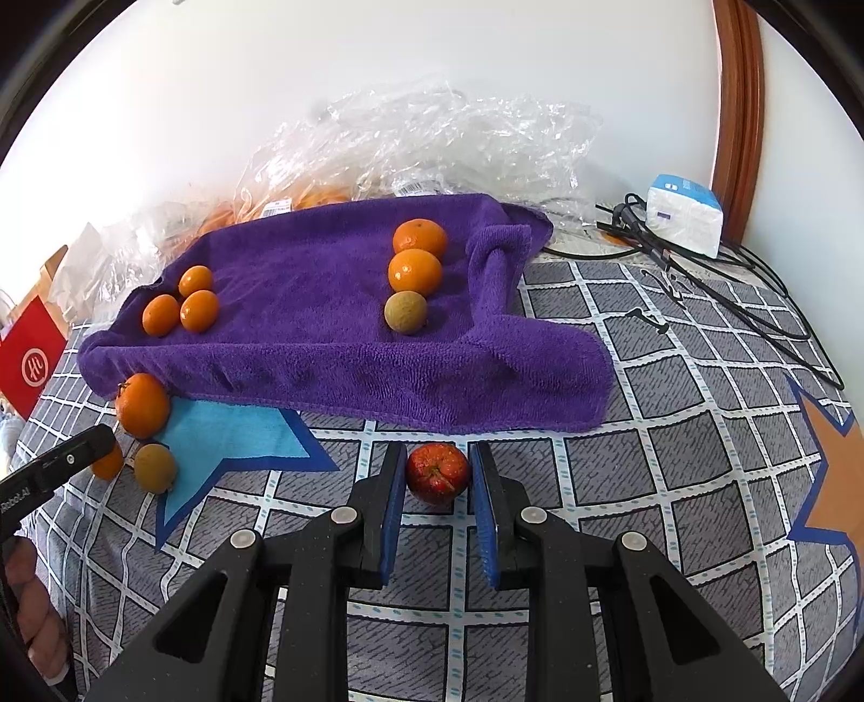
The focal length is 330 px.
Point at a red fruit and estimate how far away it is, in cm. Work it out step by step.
Pixel: (436, 471)
Opposite edges: (438, 443), (438, 505)
Size in pixels = 505 − 443 = 62 px
Actual size ≈ 2.2 cm
Distance from the camera = focal length × actual size / size in pixels = 330 × 2.2 / 62 = 11.7 cm
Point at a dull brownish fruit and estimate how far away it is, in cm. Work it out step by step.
Pixel: (403, 308)
Opposite edges: (384, 312), (426, 312)
Size in pixels = 426 − 384 = 42 px
Actual size ≈ 2.4 cm
Distance from the camera = focal length × actual size / size in pixels = 330 × 2.4 / 42 = 18.9 cm
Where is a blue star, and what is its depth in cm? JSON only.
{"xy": [211, 439], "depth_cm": 15.1}
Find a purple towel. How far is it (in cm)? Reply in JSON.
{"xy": [301, 335], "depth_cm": 19.9}
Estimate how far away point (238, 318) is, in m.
0.220
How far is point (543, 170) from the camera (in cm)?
31.1
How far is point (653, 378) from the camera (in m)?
0.150
